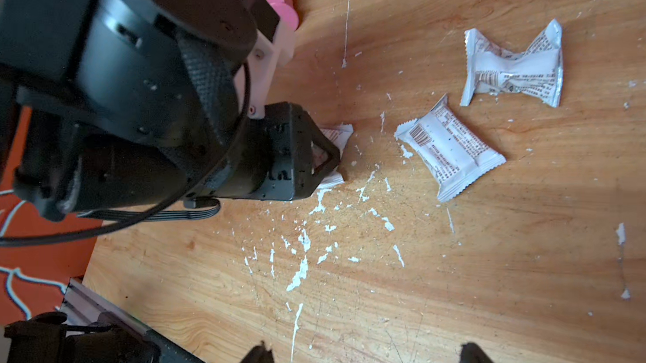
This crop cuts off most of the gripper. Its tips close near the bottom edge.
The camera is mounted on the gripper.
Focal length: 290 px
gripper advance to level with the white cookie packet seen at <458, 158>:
15.1 cm
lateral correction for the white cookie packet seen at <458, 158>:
7.0 cm right
